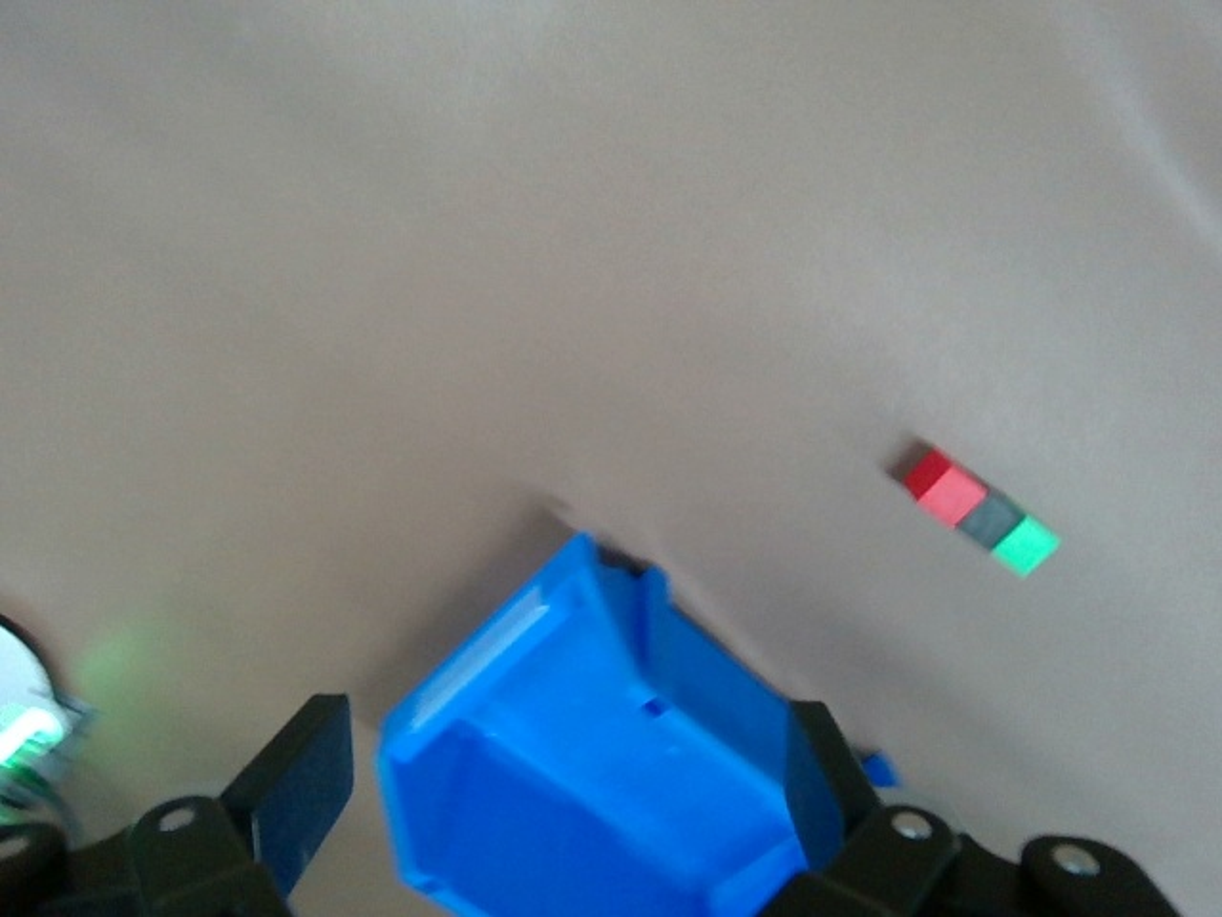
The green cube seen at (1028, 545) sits 0.503 m from the camera.
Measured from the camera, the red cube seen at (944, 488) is 0.500 m away.
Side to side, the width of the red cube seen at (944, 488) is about 0.047 m.
